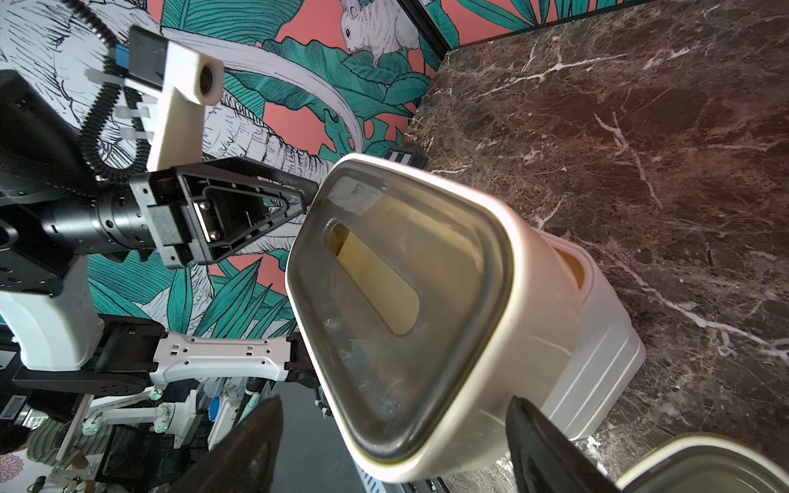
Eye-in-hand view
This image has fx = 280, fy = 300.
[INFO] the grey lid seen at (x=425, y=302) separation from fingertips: 4 centimetres
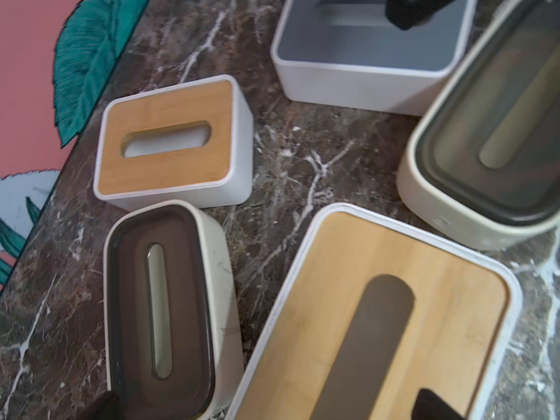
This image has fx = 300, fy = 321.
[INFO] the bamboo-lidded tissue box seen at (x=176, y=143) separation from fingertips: 30 centimetres
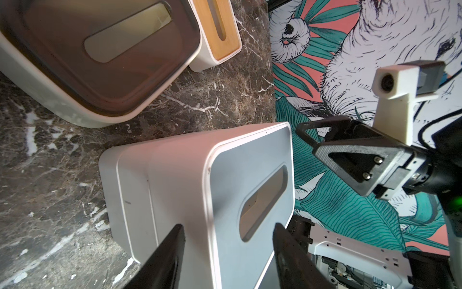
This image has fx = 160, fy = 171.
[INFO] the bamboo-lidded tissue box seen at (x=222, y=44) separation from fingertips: 31 centimetres
